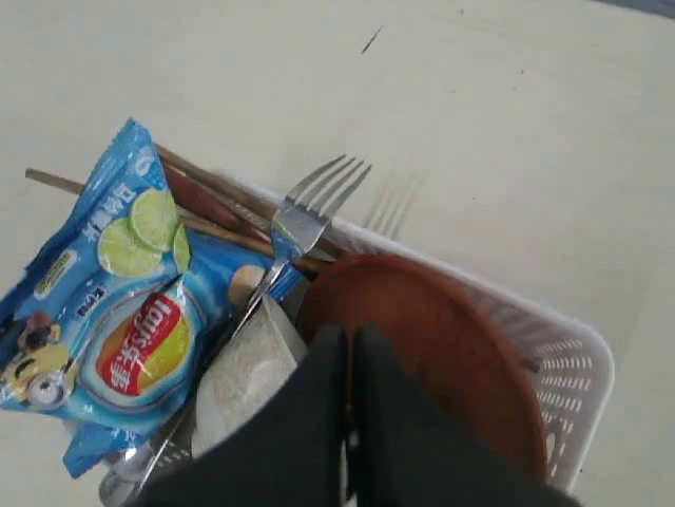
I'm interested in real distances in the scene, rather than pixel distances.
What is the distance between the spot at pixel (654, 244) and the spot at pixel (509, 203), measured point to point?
7.9 centimetres
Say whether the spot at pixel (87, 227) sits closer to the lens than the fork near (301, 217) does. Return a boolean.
True
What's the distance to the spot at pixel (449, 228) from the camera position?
31.8 centimetres
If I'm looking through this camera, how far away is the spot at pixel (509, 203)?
31.4 centimetres
